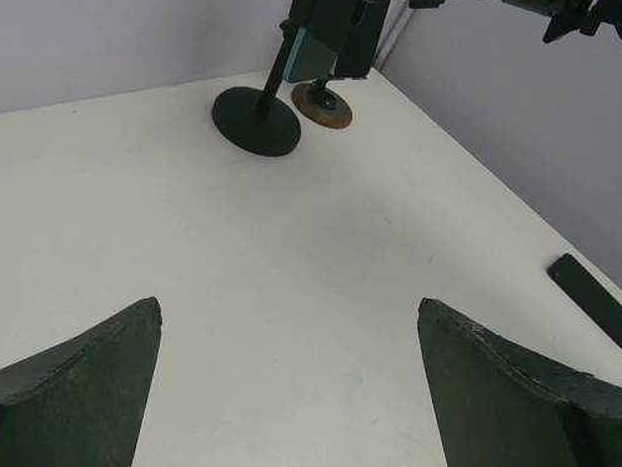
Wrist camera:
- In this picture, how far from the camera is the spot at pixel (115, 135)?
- 49.6 centimeters
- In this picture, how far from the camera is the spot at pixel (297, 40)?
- 48.1 centimeters
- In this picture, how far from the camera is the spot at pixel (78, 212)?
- 41.8 centimeters
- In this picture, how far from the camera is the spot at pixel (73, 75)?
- 48.3 centimeters
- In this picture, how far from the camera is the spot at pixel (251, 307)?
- 43.2 centimeters
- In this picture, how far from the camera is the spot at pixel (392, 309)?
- 50.5 centimeters
